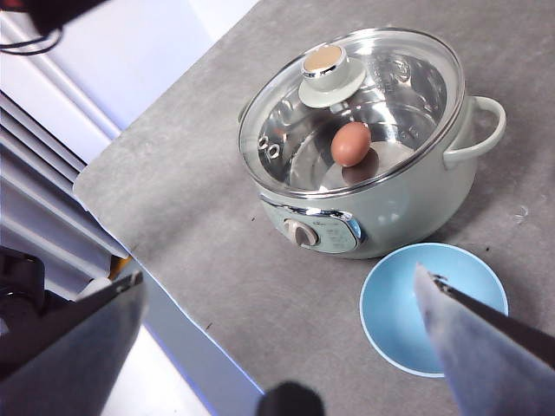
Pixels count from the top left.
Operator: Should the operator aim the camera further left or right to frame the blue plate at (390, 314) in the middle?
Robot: right
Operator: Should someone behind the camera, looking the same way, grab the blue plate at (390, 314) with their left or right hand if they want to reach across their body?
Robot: left
